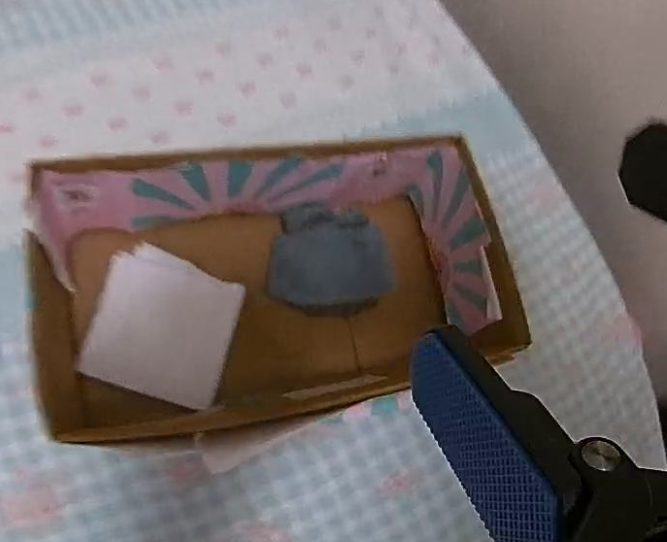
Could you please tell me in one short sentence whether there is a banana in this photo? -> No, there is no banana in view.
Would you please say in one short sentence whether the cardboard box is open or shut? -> The cardboard box is open.
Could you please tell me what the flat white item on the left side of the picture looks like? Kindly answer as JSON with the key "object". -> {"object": "a small stack of white paper-like sheets"}
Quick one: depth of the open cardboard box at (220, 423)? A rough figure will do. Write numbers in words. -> thirty-five centimetres
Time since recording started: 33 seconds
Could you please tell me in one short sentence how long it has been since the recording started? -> It has been 33 seconds since the recording started.
